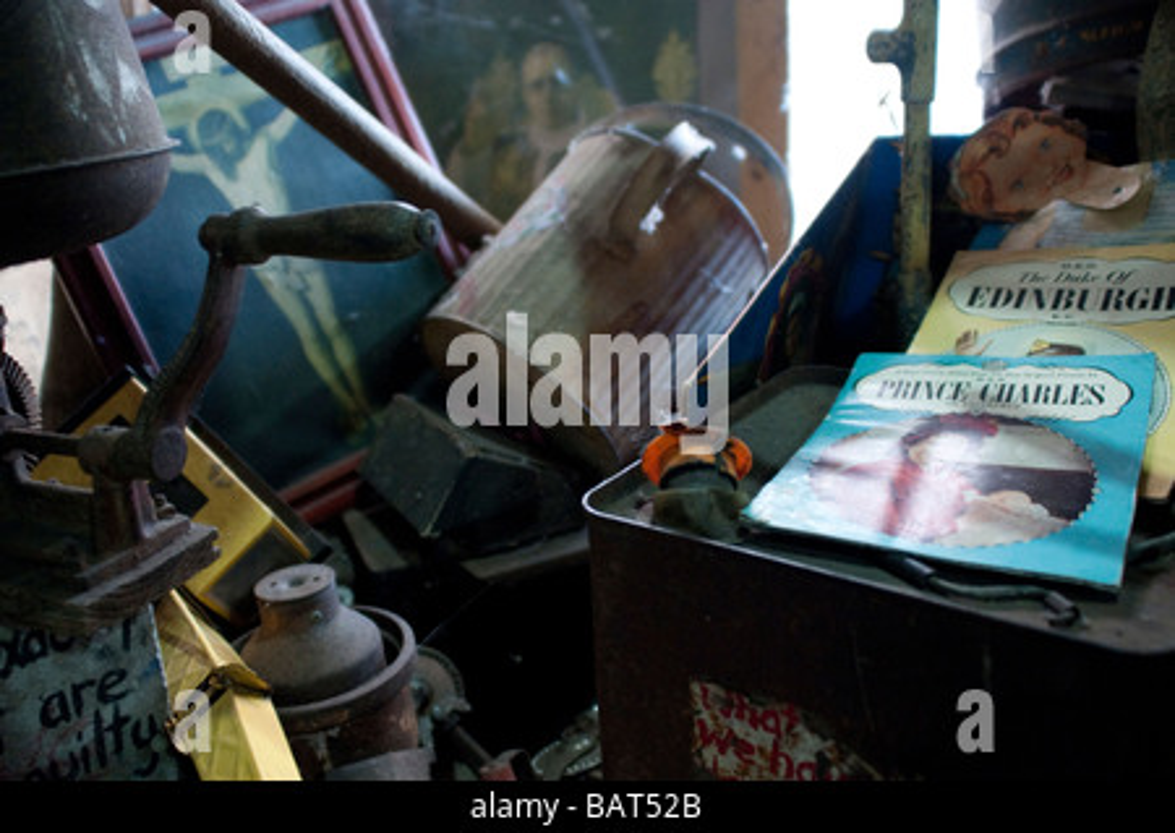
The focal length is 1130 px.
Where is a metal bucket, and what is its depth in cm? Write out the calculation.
Pixel: (607, 280)
Opposite edges: (500, 413), (711, 142)
Span in pixels = sqrt((711 - 500)^2 + (413 - 142)^2) = 343 px
True span ≈ 26.8 cm
Depth = focal length * true span / span in pixels = 1130 * 26.8 / 343 = 88.3 cm
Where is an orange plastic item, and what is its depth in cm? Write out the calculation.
Pixel: (677, 458)
Opposite edges: (643, 455), (750, 458)
Span in pixels = sqrt((750 - 643)^2 + (458 - 455)^2) = 107 px
True span ≈ 4.8 cm
Depth = focal length * true span / span in pixels = 1130 * 4.8 / 107 = 50.7 cm
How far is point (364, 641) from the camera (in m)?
0.759
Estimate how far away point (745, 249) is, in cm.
94.0
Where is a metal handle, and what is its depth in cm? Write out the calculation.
Pixel: (220, 314)
Opposite edges: (90, 471), (406, 204)
Span in pixels = sqrt((406 - 90)^2 + (471 - 204)^2) = 414 px
True span ≈ 20.0 cm
Depth = focal length * true span / span in pixels = 1130 * 20.0 / 414 = 54.6 cm
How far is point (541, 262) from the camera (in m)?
0.875
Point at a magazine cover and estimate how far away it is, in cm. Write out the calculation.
Pixel: (975, 463)
Opposite edges: (761, 489), (1142, 453)
Span in pixels = sqrt((1142 - 761)^2 + (489 - 453)^2) = 383 px
True span ≈ 16.5 cm
Depth = focal length * true span / span in pixels = 1130 * 16.5 / 383 = 48.7 cm
